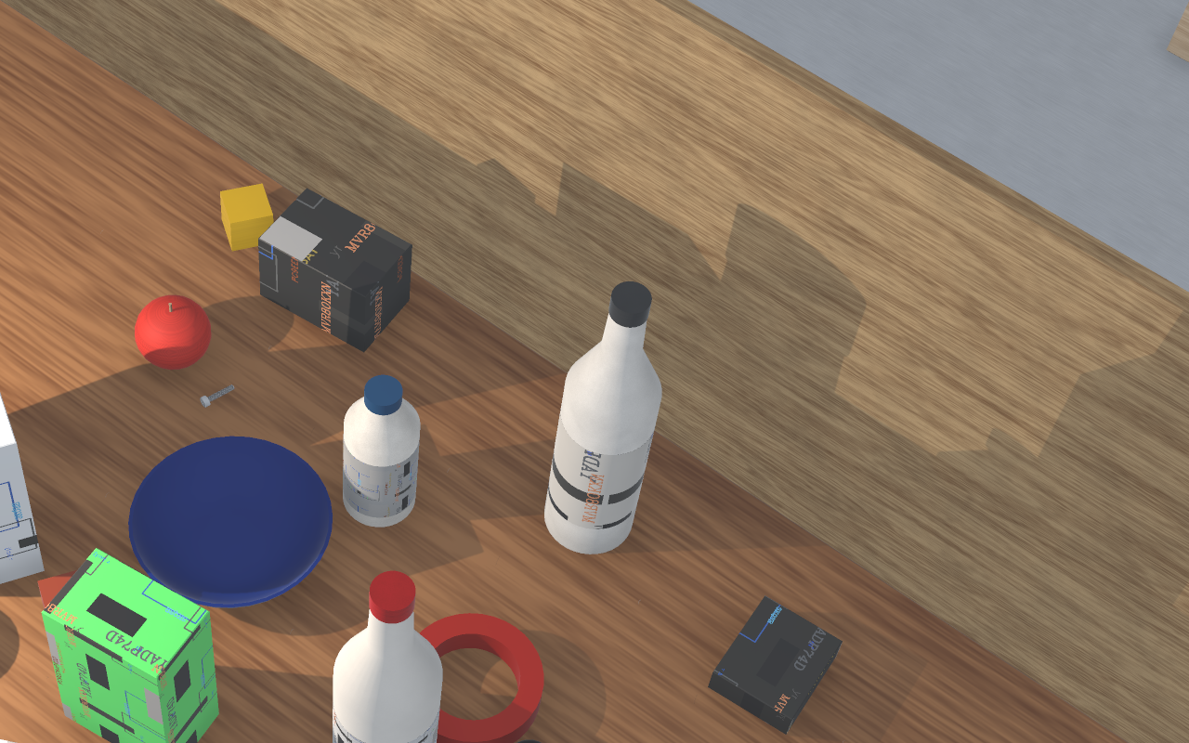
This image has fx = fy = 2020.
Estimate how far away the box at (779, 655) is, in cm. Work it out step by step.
Physical size ≈ 9.0 cm
Edge pixels: (745, 709), (803, 618)
Size in the image = √((803 - 745)² + (709 - 618)²) = 108 px
Distance from the camera = focal length · physical size / size in the image = 2020 · 9.0 / 108 = 168.3 cm
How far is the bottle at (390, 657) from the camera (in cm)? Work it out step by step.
Physical size ≈ 6.9 cm
Edge pixels: (337, 657), (438, 657)
Size in the image = 438 - 337 = 101 px
Distance from the camera = focal length · physical size / size in the image = 2020 · 6.9 / 101 = 138.0 cm
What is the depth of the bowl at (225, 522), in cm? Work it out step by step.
Physical size ≈ 16.3 cm
Edge pixels: (128, 522), (332, 522)
Size in the image = 332 - 128 = 204 px
Distance from the camera = focal length · physical size / size in the image = 2020 · 16.3 / 204 = 161.4 cm
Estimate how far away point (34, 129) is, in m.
1.910
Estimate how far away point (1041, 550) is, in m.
1.955
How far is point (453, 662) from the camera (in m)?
1.626
